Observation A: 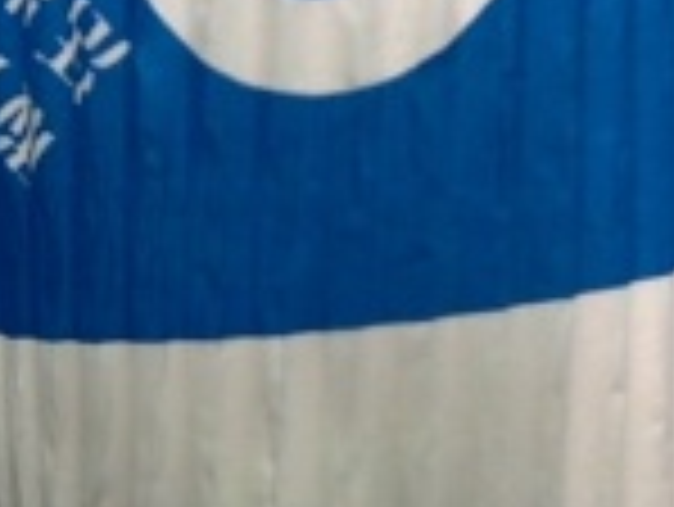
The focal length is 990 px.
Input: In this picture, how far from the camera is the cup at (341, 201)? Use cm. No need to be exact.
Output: about 7cm
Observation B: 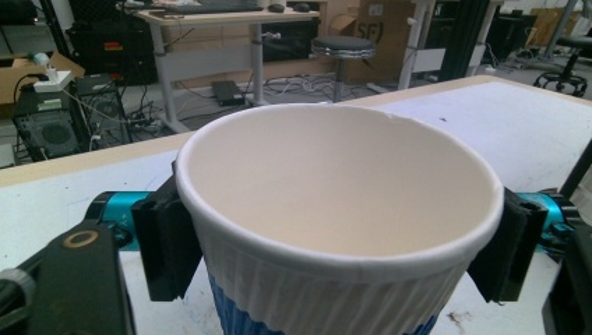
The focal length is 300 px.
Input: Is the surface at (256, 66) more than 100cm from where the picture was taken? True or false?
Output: true
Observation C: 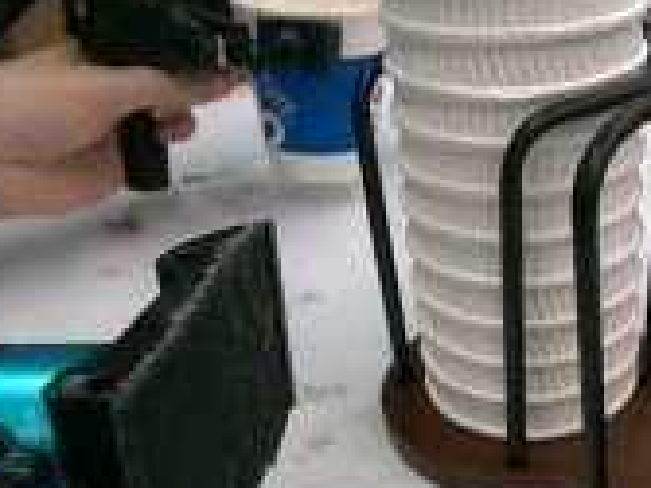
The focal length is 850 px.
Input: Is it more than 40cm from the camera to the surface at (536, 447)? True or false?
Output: false
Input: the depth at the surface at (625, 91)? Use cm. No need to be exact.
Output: about 22cm
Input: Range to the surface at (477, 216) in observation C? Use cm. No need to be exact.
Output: about 24cm
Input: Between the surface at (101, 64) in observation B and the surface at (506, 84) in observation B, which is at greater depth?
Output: the surface at (101, 64) in observation B
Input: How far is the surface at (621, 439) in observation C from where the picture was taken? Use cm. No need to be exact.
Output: about 27cm
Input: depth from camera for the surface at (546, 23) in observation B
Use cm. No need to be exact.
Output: about 345cm
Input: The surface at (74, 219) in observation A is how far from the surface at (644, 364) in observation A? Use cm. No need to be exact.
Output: about 4cm
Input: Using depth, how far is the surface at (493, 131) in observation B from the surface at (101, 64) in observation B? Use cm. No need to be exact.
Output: about 274cm
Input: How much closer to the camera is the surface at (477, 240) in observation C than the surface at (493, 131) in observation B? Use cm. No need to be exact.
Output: 12cm
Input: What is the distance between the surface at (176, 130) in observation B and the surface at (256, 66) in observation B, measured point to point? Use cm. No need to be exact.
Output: about 62cm
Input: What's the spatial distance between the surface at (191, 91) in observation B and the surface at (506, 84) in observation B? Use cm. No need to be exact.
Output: about 218cm
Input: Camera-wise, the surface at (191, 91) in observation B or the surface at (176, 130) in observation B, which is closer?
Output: the surface at (176, 130) in observation B
